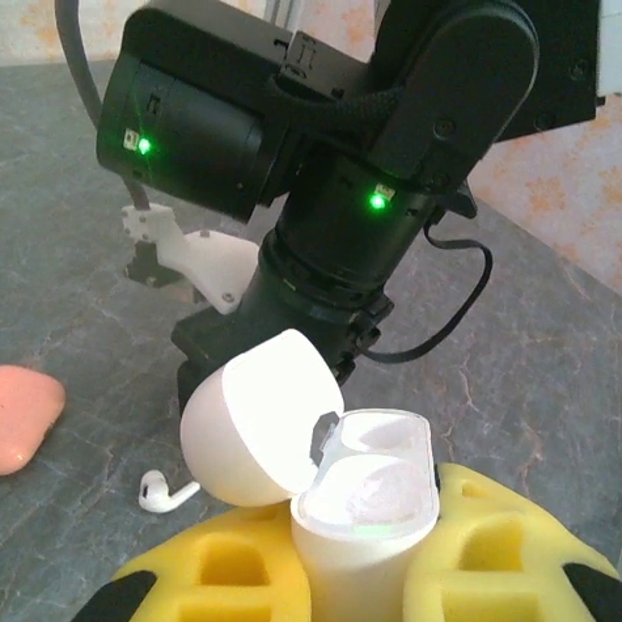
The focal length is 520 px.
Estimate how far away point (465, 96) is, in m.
0.15
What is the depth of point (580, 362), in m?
0.51
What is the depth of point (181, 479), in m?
0.29
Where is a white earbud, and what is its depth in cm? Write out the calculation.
Pixel: (155, 498)
Opposite edges: (140, 487), (185, 500)
Span in the image = √((185 − 140)² + (500 − 487)²) = 47 px
True span ≈ 2.5 cm
Distance = focal length × true span ÷ span in the image = 520 × 2.5 ÷ 47 = 27.7 cm
